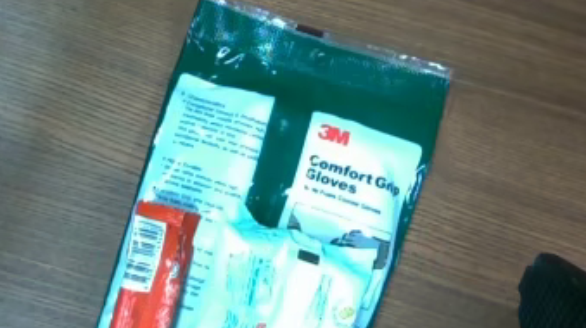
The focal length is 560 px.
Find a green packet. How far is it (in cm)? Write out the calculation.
Location: (291, 151)
Opposite edges: (141, 182), (397, 262)
Apparent size = sqrt((397 - 141)**2 + (262 - 182)**2) = 268 px
Actual size ~ 13.7 cm
Depth = focal length * actual size / apparent size = 560 * 13.7 / 268 = 28.6 cm
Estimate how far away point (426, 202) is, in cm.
29.4
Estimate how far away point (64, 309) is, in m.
0.279
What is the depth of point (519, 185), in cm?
29.8
